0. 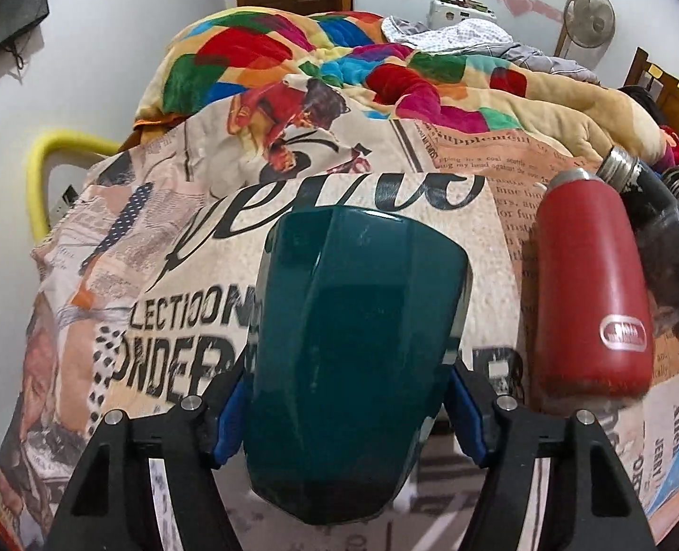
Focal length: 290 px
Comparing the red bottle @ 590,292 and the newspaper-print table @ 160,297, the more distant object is the newspaper-print table.
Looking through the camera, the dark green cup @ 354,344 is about 6.8 cm away.
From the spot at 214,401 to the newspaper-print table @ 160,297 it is 14.1 cm.
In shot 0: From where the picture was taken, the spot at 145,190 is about 34.1 cm away.
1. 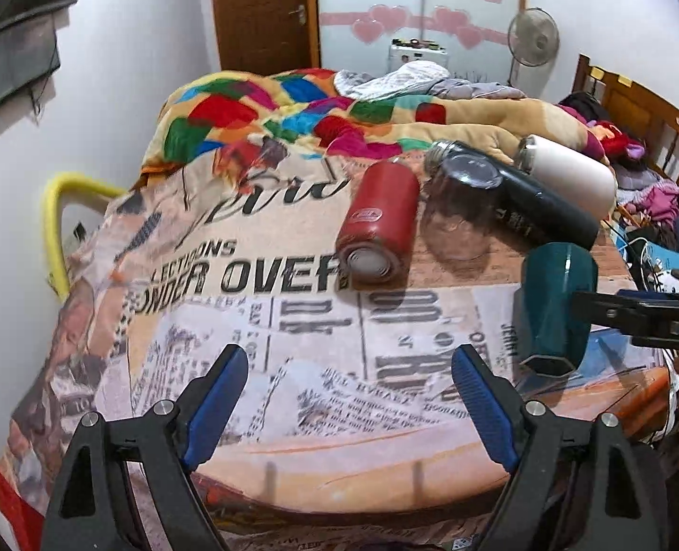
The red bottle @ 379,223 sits 20.7 cm from the camera.
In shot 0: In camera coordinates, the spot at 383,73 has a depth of 42.8 cm.
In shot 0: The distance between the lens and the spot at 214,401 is 7.2 cm.
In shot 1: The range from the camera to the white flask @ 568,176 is 24.2 cm.
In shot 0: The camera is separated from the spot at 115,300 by 22.0 cm.
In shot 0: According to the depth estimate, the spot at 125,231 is 28.7 cm from the camera.
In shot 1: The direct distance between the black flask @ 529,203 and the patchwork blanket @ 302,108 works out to 73.5 cm.
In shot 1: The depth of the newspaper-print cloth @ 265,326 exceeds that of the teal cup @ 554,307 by 7.2 cm.
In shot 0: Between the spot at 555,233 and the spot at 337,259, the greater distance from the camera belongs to the spot at 555,233.
